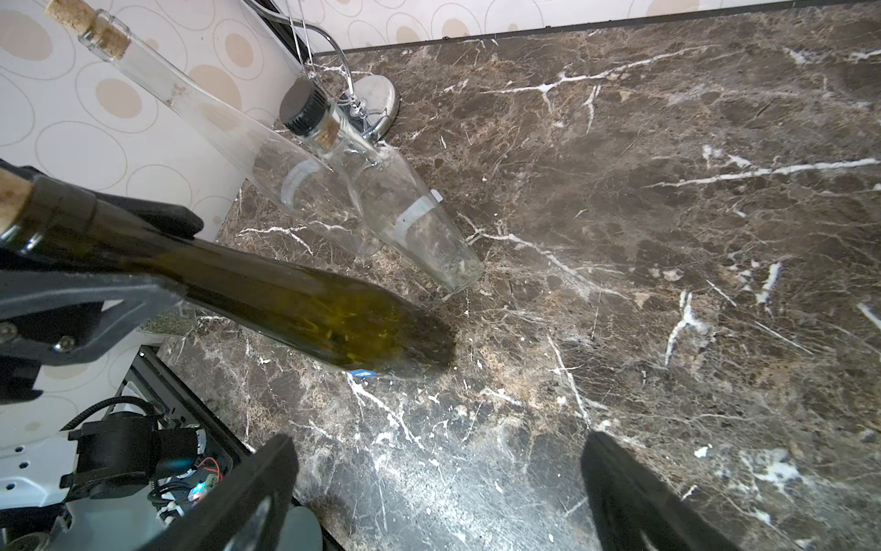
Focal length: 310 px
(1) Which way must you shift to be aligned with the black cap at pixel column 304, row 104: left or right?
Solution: left
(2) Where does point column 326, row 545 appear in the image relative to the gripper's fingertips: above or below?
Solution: below
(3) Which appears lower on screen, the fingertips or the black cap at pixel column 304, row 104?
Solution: the fingertips
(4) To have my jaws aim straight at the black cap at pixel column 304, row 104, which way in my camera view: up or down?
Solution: up
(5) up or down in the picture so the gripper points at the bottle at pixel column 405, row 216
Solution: up
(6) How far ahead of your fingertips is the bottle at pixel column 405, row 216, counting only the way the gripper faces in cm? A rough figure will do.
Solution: 17
